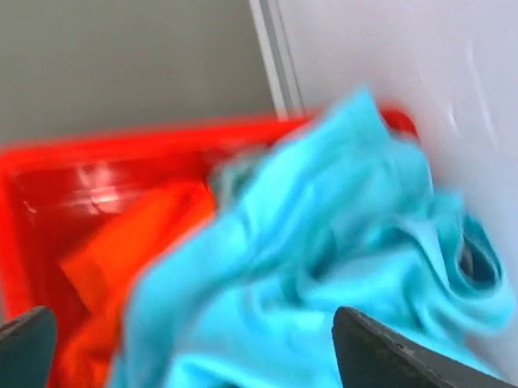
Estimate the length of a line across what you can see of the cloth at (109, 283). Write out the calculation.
Actual span ≈ 14.6 cm
Edges: (53, 378), (168, 185)
Span in pixels = √((168 - 53)² + (378 - 185)²) = 225 px
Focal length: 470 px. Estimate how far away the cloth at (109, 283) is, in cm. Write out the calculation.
Distance = focal length · actual span / span in pixels = 470 · 14.6 / 225 = 30.5 cm
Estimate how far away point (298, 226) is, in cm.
30.6
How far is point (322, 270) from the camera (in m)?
0.297
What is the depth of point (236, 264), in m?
0.306
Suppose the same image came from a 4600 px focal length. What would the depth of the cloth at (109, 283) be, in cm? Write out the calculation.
Distance = focal length · actual span / span in pixels = 4600 · 14.6 / 225 = 298.5 cm
